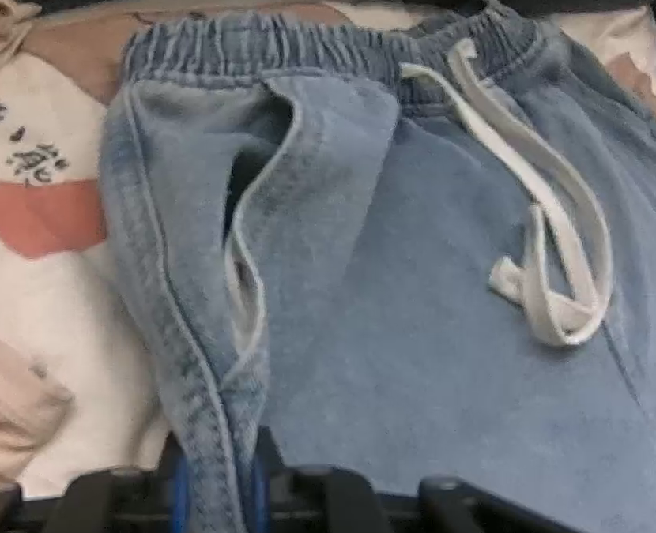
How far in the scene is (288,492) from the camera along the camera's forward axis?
9.9 centimetres

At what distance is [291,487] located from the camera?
100mm

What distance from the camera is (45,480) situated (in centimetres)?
12.9

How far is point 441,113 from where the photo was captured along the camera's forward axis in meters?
0.251

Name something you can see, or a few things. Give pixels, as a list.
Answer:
- jeans [441,302]
- white drawstring [544,215]

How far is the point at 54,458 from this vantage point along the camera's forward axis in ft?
0.435
